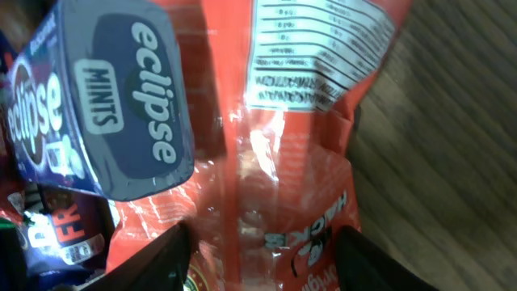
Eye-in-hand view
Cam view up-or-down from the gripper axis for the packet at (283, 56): up
